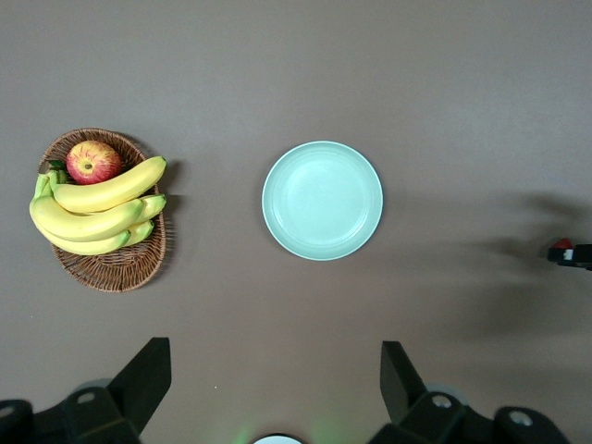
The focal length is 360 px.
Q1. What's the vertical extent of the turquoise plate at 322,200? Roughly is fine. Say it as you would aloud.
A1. Twenty millimetres

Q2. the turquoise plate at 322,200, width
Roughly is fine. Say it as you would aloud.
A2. One hundred ninety-nine millimetres

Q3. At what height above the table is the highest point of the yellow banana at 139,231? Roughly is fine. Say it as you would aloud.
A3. Fifty-seven millimetres

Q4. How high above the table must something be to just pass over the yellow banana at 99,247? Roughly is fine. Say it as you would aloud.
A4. Eighty-eight millimetres

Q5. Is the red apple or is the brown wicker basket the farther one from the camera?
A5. The brown wicker basket

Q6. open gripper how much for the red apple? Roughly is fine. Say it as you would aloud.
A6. Eighty-one millimetres

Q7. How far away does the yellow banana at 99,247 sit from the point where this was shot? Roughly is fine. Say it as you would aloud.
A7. Five hundred fifty-six millimetres

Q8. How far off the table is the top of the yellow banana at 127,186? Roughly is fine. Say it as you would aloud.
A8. Eighty-six millimetres

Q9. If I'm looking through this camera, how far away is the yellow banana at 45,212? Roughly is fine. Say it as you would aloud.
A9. Five hundred forty-three millimetres

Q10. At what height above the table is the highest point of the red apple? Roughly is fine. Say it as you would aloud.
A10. Sixty-four millimetres

